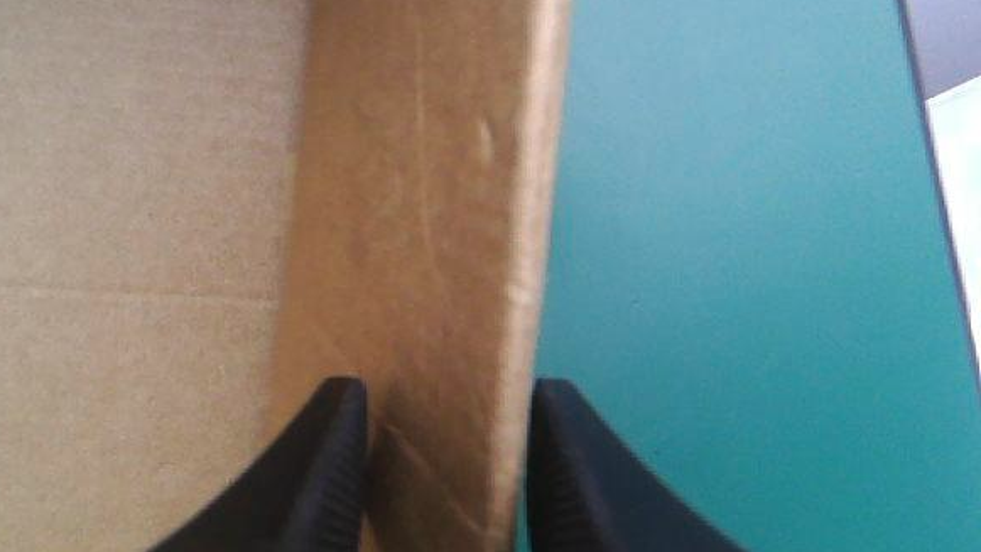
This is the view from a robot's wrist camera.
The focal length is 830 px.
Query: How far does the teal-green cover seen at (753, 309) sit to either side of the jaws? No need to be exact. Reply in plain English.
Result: That's 0.07 m to the right.
